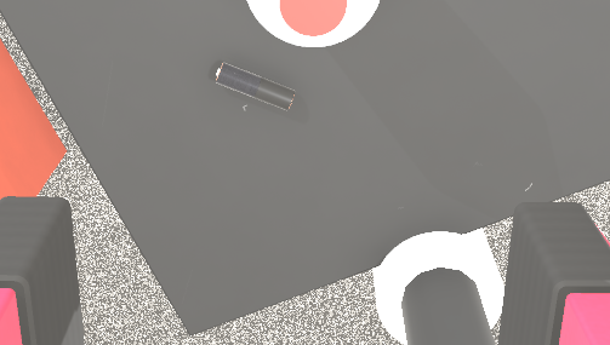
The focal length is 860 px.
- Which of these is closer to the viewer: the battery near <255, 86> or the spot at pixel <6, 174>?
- The battery near <255, 86>
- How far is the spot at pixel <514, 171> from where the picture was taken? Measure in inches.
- 23.1 inches
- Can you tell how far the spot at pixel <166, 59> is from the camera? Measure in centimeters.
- 55.6 centimeters
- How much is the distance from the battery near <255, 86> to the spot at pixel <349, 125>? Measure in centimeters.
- 7.1 centimeters
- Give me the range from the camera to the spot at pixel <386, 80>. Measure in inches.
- 22.1 inches
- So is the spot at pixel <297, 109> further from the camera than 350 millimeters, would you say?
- Yes
